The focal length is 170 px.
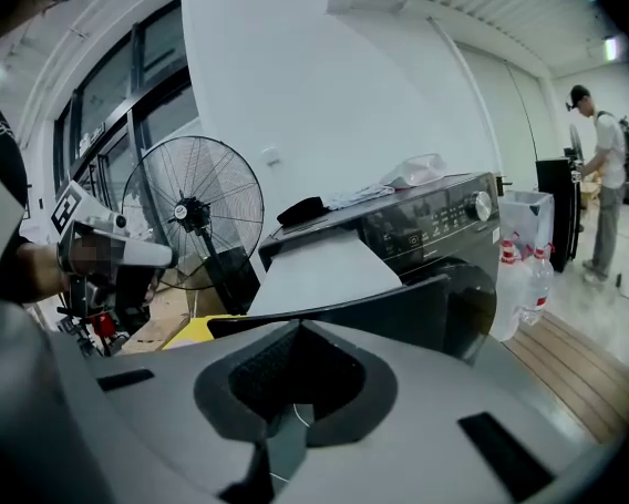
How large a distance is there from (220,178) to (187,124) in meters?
1.065

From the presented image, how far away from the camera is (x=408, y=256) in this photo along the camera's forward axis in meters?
0.308

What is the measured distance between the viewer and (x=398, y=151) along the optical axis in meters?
1.012

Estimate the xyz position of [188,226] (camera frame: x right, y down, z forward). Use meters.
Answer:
(-0.629, -0.124, 0.702)

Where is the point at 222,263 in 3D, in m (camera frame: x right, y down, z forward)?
(-0.531, 0.068, 0.879)

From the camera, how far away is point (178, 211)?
0.622 meters

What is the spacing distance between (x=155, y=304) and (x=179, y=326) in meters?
0.410

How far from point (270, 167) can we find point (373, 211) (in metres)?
0.912

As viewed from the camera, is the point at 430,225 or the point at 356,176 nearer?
the point at 430,225

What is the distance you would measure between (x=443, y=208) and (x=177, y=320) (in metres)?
1.410

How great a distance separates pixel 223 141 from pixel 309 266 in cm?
114.3

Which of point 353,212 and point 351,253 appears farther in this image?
point 353,212

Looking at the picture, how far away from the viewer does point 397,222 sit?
0.293 m

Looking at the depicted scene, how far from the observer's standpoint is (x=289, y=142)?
36.93 inches

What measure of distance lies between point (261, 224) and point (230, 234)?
0.315 metres

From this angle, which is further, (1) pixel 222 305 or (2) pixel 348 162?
(1) pixel 222 305

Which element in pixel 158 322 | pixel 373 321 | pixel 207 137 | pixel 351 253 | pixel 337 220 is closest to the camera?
pixel 373 321

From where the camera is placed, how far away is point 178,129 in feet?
3.564

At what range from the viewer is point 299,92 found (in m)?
0.836

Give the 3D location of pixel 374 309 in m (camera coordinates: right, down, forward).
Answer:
(0.049, 0.046, 0.128)

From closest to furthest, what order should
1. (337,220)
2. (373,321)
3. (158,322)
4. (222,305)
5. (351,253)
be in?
1. (373,321)
2. (351,253)
3. (337,220)
4. (158,322)
5. (222,305)

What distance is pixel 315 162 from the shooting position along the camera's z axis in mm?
993

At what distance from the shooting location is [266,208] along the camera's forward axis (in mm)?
1052
